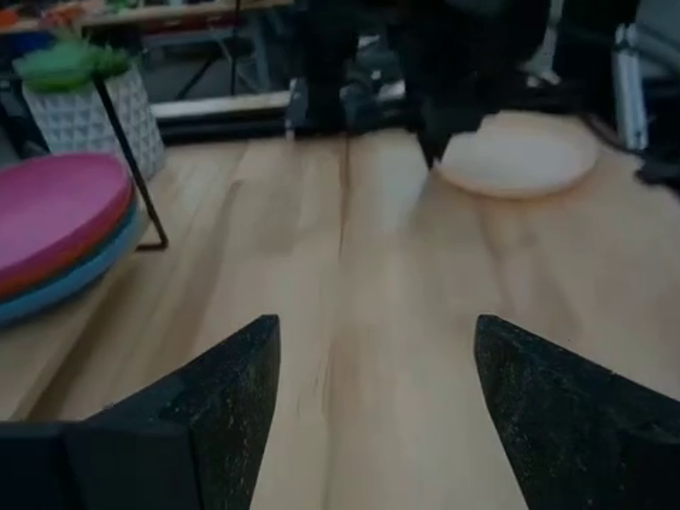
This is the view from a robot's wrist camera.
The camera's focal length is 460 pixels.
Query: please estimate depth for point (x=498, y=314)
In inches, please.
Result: 14.3 inches.
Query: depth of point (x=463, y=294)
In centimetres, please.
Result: 38.4 centimetres.
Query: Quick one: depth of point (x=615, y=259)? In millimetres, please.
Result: 400 millimetres.
